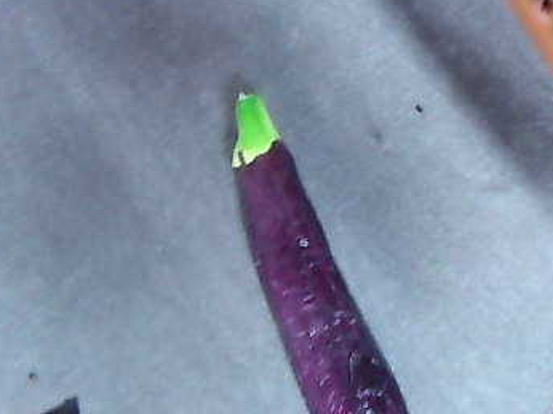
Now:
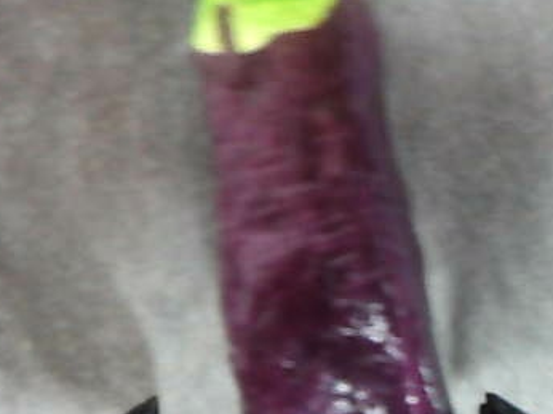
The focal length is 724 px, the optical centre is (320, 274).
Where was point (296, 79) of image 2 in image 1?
[269, 168]
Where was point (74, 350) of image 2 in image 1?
[197, 294]
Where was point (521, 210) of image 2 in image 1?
[370, 222]
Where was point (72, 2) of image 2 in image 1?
[193, 166]
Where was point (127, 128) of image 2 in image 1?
[214, 206]
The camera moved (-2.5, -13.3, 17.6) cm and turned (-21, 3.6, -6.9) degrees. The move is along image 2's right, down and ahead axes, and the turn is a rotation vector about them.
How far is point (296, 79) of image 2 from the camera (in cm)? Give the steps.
Same point in image 1: (269, 168)
Lens distortion: small
With the camera's turn undone = (269, 168) rotated by (21, -3.6, 6.9) degrees = (245, -144)
Disparity in y = -144 - 79 = -223 px
Pixels from centre = -144 - 274 = -418 px
Depth = (focal length × move down - pixels from centre × move ahead) / disparity = (724 × (-13.3) - (-418) × 17.6) / (-223) = (-9629.2 - (-7356.8)) / (-223) = -2272.4 / (-223) = 10.2 cm
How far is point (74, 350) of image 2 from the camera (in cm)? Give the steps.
Same point in image 1: (197, 294)
Lens distortion: small
With the camera's turn undone = (197, 294) rotated by (21, -3.6, 6.9) degrees = (155, -2)
Disparity in y = -2 - 350 = -352 px
Pixels from centre = -2 - 274 = -276 px
Depth = (focal length × move down - pixels from centre × move ahead) / disparity = (724 × (-13.3) - (-276) × 17.6) / (-352) = (-9629.2 - (-4857.6)) / (-352) = -4771.6 / (-352) = 13.6 cm
